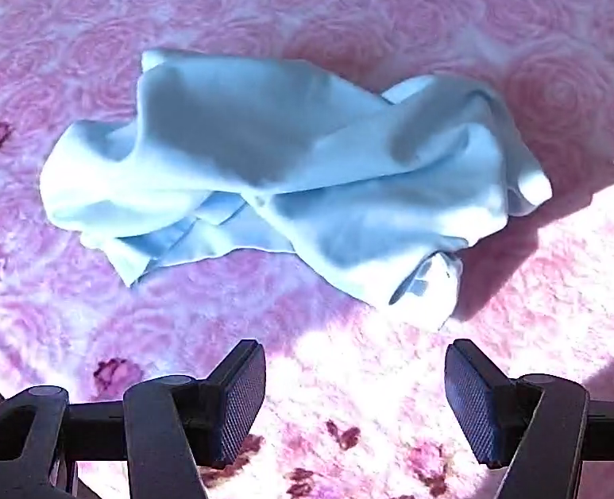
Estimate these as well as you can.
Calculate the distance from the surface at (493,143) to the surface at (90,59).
52.9 cm

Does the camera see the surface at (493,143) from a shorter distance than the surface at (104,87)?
yes

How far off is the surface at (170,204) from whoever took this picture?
52.6 cm

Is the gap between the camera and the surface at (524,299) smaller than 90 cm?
yes

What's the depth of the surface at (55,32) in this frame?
76.4 cm

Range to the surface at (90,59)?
72.1 cm

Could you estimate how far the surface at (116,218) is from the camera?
53.7 cm

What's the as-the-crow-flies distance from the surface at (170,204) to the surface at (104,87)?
26.2 cm

